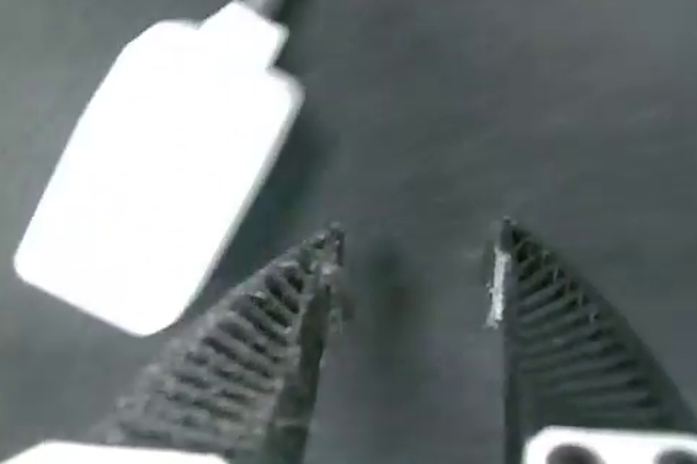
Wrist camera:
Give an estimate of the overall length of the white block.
2.5 inches
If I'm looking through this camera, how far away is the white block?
4.6 inches
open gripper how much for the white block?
1.3 inches
